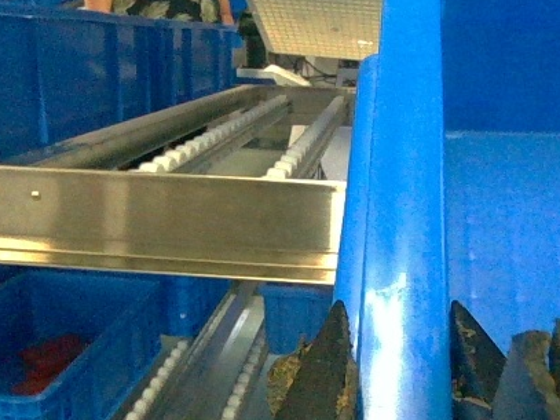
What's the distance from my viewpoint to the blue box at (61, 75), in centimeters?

approximately 73.7 cm

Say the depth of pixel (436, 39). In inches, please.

approximately 5.1 in

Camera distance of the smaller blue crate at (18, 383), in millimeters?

approximately 1097 mm

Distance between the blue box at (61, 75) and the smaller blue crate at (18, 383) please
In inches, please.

approximately 25.2 in

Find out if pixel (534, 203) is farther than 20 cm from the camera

yes

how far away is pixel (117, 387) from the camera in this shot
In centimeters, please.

approximately 99.2 cm

